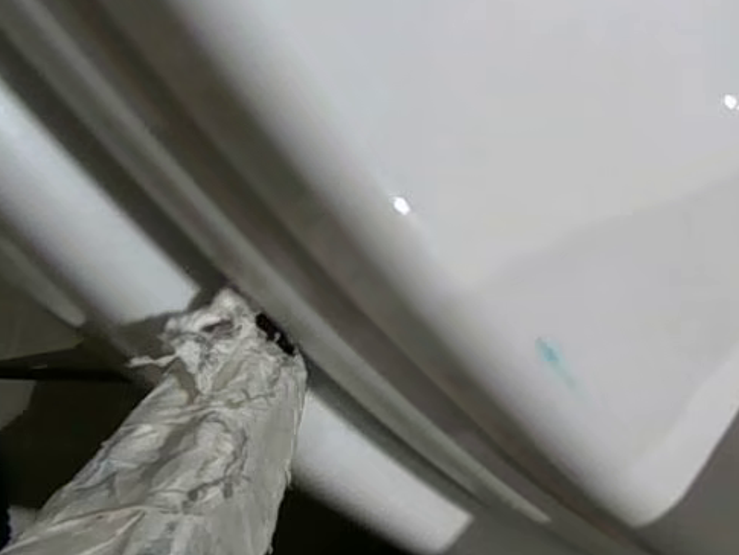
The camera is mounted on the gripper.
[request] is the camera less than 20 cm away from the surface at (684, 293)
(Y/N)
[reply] Y.
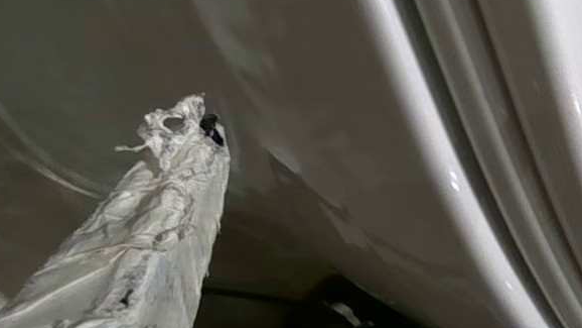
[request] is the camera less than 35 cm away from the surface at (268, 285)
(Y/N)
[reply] N.
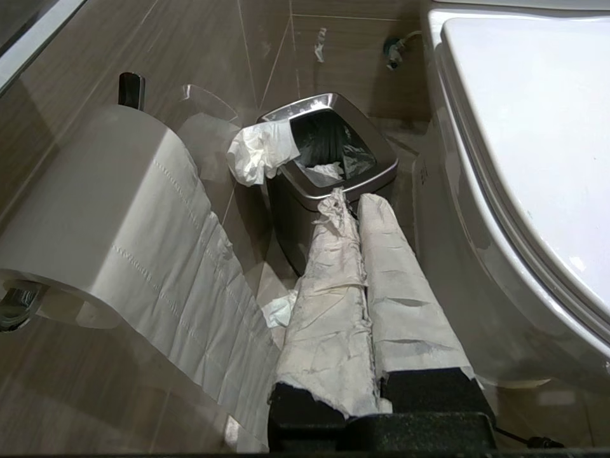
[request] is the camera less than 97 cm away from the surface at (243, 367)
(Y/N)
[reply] Y.
